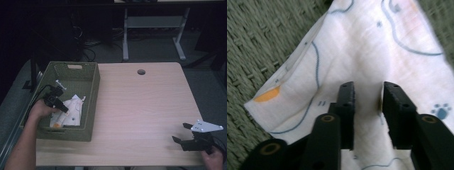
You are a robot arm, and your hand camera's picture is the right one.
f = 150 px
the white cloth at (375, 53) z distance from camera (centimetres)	10
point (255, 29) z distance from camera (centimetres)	12
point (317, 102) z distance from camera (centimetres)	11
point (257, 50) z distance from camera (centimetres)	12
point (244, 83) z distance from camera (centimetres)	12
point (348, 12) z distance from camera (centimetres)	10
